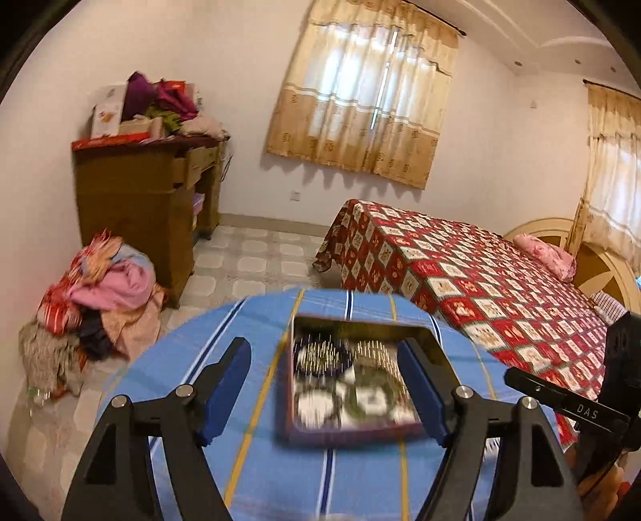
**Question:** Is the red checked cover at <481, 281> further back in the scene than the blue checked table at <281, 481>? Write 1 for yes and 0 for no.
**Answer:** 1

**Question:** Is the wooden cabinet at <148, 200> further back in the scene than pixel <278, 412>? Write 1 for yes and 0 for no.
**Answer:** 1

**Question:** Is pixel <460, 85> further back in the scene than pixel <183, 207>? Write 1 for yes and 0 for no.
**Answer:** 1

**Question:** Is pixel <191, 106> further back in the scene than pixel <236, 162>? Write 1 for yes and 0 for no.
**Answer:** 0

